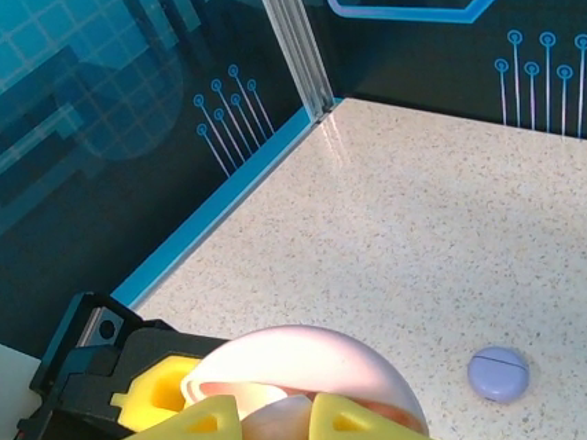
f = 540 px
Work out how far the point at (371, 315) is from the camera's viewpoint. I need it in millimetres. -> In camera coordinates, the point at (371, 315) has a depth of 578 millimetres.
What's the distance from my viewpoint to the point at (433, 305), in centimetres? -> The depth of the point at (433, 305) is 56.1 centimetres.
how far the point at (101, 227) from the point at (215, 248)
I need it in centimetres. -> The distance separating the point at (101, 227) and the point at (215, 248) is roughly 15.7 centimetres.
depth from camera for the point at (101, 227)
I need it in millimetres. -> The point at (101, 227) has a depth from the camera of 717 millimetres.
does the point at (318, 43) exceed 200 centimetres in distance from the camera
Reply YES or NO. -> NO
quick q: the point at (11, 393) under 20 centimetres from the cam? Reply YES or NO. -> YES
